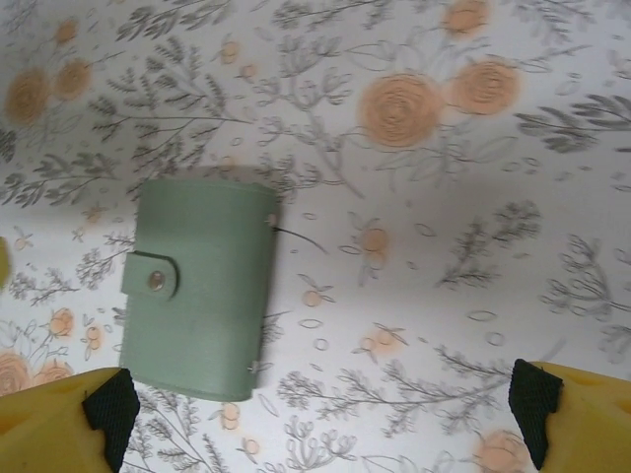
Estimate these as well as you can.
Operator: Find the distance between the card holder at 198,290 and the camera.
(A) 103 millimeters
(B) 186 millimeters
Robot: (B) 186 millimeters
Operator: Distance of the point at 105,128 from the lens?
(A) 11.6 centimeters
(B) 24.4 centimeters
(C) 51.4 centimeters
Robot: (B) 24.4 centimeters
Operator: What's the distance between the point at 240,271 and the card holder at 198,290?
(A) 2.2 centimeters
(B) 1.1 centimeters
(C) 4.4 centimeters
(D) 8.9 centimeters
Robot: (A) 2.2 centimeters
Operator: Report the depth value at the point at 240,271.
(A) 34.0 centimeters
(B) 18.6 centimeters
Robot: (B) 18.6 centimeters
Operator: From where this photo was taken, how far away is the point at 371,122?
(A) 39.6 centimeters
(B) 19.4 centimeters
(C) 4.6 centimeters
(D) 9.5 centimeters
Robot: (B) 19.4 centimeters
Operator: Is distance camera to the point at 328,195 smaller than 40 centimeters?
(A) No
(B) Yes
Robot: (B) Yes
